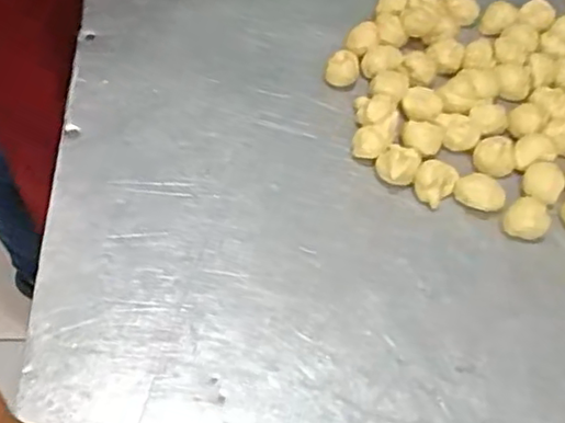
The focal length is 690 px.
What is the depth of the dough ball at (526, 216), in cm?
50.1
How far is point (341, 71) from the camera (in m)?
0.558
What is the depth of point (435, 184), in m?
0.505
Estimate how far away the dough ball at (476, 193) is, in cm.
51.3
